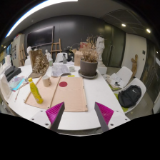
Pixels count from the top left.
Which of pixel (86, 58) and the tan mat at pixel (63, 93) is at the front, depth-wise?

Closer: the tan mat at pixel (63, 93)

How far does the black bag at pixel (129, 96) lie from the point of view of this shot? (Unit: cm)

71.2 centimetres or so.

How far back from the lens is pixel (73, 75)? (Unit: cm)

I'd estimate 82.0 centimetres.

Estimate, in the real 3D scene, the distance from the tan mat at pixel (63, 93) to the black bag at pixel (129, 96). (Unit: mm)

Estimated: 949 millimetres.

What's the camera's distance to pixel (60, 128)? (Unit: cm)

About 28.2 centimetres from the camera.

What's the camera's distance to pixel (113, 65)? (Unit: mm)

That's 3464 millimetres.

